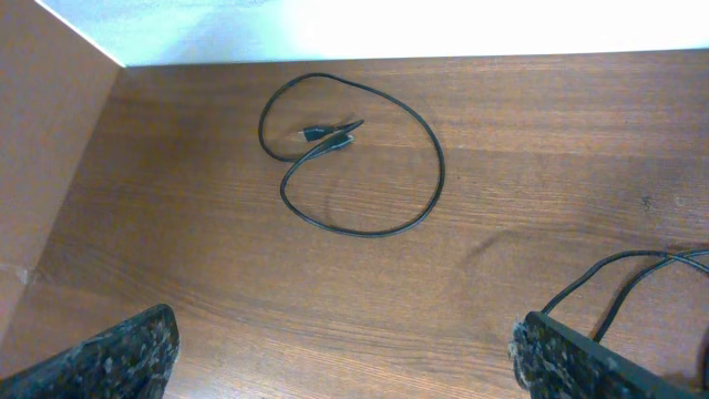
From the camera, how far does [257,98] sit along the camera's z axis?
598 mm

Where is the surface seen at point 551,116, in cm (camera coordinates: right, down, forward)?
(24.8, -10.6, 45.3)

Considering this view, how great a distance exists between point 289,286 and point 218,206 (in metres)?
0.175

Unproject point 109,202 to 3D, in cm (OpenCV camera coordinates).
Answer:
(-42.4, 0.4, 61.3)

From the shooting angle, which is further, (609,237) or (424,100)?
(424,100)

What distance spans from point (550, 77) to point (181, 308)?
597 millimetres

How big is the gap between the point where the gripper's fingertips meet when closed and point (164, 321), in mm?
47

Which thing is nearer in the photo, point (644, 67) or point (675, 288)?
point (675, 288)

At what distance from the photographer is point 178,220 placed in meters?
0.560

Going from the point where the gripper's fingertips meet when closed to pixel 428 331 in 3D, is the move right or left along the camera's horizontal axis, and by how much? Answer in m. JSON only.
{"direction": "right", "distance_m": 0.084}

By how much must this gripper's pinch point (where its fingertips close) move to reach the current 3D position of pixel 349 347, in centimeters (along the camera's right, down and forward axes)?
(-0.6, 14.3, 33.5)

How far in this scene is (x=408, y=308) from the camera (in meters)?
0.426

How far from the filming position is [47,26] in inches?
23.58

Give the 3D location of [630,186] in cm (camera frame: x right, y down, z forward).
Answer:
(31.2, -1.5, 40.3)

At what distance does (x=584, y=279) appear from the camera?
0.385 metres

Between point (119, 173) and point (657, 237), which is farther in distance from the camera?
point (119, 173)

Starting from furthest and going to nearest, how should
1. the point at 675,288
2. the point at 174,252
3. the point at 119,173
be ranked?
the point at 119,173 → the point at 174,252 → the point at 675,288

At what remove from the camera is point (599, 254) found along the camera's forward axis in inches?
15.34

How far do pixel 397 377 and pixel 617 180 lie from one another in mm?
338

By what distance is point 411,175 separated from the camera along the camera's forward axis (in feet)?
1.573

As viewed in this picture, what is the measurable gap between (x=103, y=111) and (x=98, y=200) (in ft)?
0.632

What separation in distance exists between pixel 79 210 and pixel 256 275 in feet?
1.261

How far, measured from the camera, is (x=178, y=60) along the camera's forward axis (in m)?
0.670

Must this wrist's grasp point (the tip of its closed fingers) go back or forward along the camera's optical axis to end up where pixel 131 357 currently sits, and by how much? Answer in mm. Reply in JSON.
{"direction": "back", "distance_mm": 21}

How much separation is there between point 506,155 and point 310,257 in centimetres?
28.5

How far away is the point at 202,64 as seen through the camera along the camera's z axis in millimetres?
663

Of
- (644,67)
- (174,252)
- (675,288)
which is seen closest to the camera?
(675,288)
